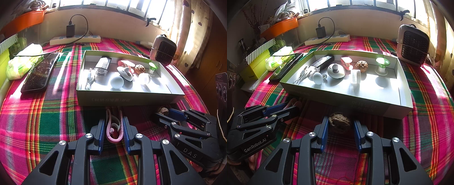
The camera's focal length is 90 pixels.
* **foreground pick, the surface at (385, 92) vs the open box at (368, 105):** the open box at (368, 105)
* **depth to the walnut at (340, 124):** 0.102 m
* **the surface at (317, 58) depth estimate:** 0.250 m
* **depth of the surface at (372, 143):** 0.064 m
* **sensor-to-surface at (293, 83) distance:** 0.188 m
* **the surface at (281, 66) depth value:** 0.278 m
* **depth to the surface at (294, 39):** 0.452 m
